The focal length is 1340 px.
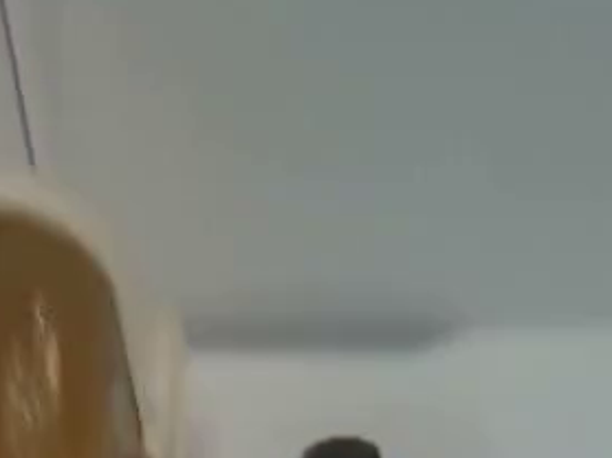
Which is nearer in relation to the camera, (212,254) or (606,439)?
(606,439)

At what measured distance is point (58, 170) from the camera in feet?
2.90

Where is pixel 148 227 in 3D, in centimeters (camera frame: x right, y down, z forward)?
(-10.3, -0.1, 89.8)

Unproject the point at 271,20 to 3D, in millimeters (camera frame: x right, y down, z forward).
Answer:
(-21, -125, 808)

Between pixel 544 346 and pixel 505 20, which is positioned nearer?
pixel 505 20

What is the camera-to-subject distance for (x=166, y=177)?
34.51 inches

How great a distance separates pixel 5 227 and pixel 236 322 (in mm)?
363

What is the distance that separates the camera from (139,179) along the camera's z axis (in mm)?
880

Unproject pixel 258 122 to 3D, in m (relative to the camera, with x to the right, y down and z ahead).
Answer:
(-0.030, -0.067, 0.846)

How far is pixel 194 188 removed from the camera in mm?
877

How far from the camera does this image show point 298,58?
81.9 centimetres

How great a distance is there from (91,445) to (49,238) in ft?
0.29

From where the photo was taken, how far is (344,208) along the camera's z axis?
87.0cm

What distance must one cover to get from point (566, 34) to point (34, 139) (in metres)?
0.34

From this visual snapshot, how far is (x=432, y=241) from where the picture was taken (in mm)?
875

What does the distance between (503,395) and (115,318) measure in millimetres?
329

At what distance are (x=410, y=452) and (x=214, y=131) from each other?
23.5cm

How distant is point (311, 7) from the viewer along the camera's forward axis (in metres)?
0.80

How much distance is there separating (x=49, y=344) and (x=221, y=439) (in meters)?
0.26

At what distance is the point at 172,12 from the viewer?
2.675 feet

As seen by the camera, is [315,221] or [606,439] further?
[315,221]
